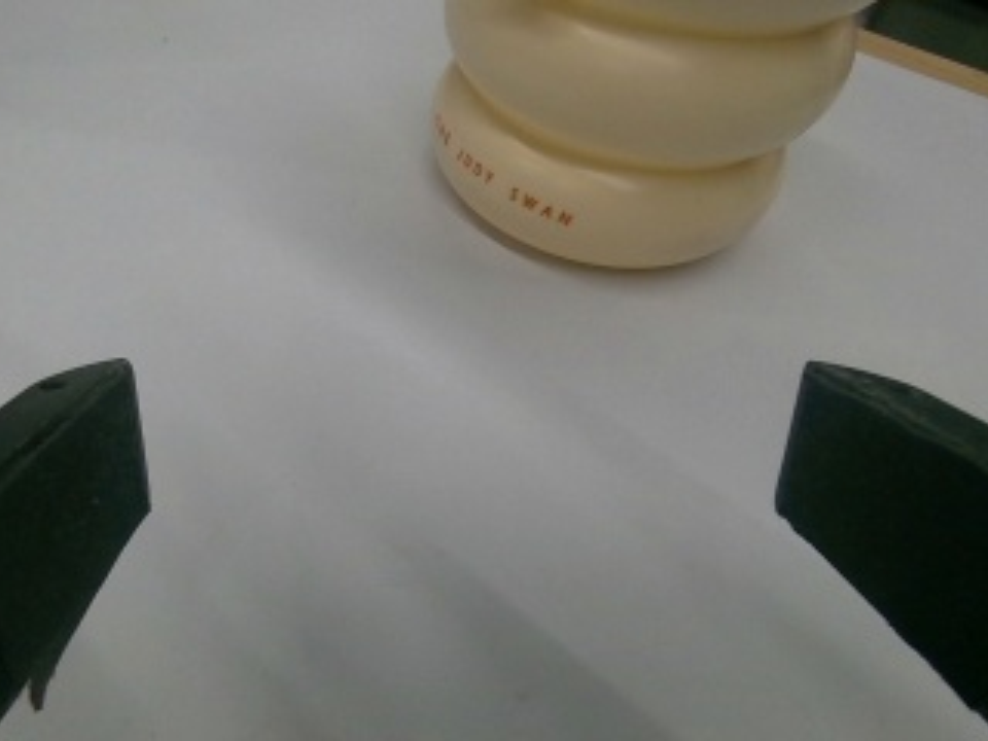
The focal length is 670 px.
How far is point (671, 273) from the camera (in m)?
0.19
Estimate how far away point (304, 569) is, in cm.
12.7
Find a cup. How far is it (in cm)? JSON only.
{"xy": [640, 140], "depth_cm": 14.9}
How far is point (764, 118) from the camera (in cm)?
14.8
